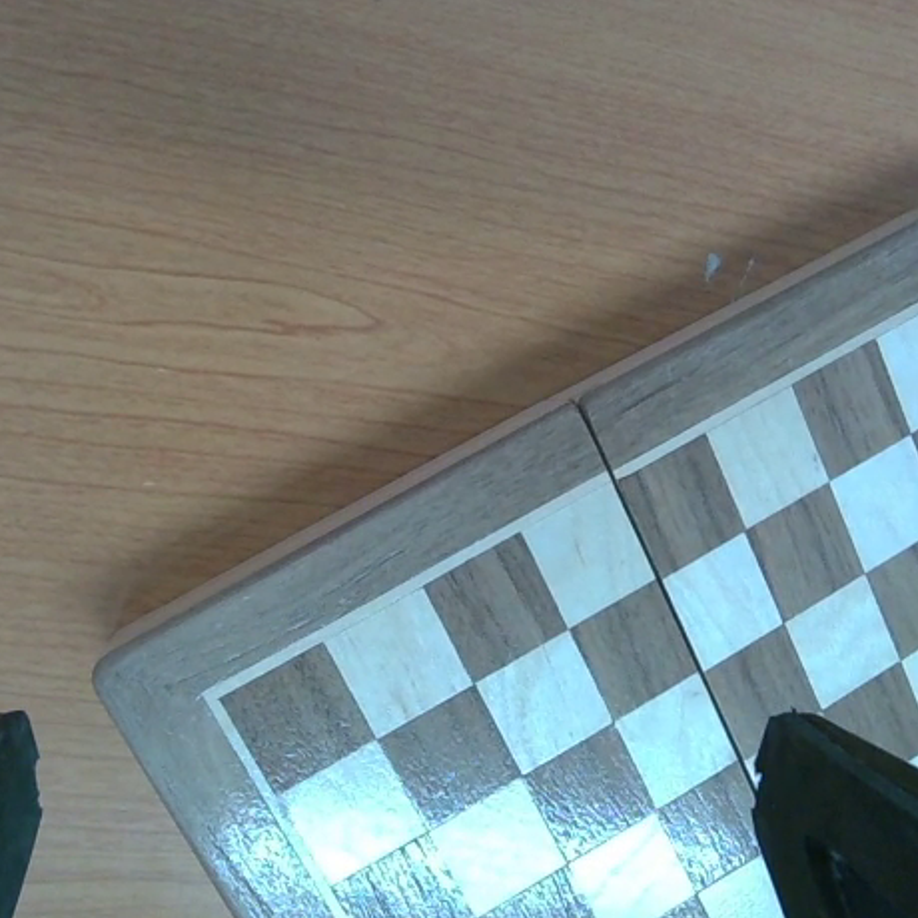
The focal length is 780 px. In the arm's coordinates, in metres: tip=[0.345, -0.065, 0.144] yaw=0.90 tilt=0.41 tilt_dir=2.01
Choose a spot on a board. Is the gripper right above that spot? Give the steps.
Board: at (459, 725)
Spot straight below the gripper: (318, 587)
Gap right in the picture ≈ 0.037 m
Gap up in the picture ≈ -0.039 m
Picture right, in the arm's axes = (cos(yaw), sin(yaw)) = (cos(0.90), sin(0.90)) = (0.622, 0.783)
Picture up, in the arm's axes = (-sin(yaw), cos(yaw)) = (-0.783, 0.622)
Move = gap right * picture right + gap up * picture up = 0.037 * (0.622, 0.783) + (-0.039) * (-0.783, 0.622) = (0.054, 0.005) m
New position = tip + move = (0.345, -0.065) + (0.054, 0.005) = (0.399, -0.060) m
Distance to move = sqrt(0.054^2 + 0.005^2) = 0.054 m
Lined up (within 0.02 m)? 0.054 >= 0.02, so no
